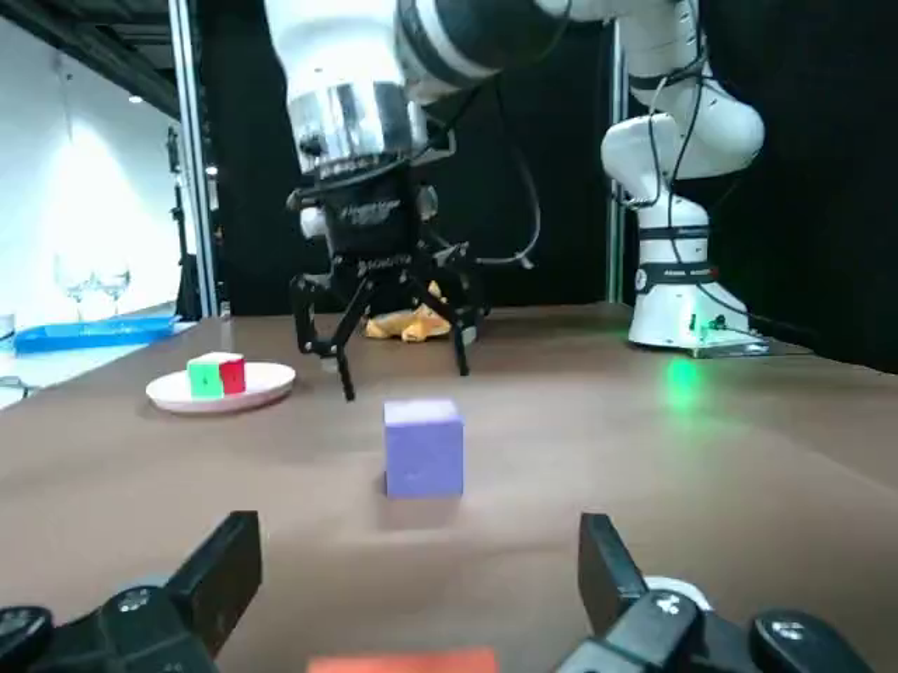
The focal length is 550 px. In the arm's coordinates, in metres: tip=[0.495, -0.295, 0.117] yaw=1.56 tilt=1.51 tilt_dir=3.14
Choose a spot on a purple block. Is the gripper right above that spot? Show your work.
Purple block: at (423, 446)
Going straight down, the gripper lands: below the picture
Offset right in the picture ≈ -0.022 m
Offset up in the picture ≈ 0.250 m
Picture right, in the arm's axes = (cos(yaw), sin(yaw)) = (cos(1.56), sin(1.56)) = (0.011, 1.000)
Picture up, in the arm's axes = (-sin(yaw), cos(yaw)) = (-1.000, 0.011)
Move = offset right · picture right + offset up · picture up = -0.022 · (0.011, 1.000) + 0.250 · (-1.000, 0.011) = (-0.250, -0.019) m
Target = tip + move = (0.495, -0.295) + (-0.250, -0.019) = (0.245, -0.314) m
Distance to move = √((-0.250)² + (-0.019)²) = 0.251 m
Lined up (within 0.02 m)? 0.251 ≥ 0.02, so no
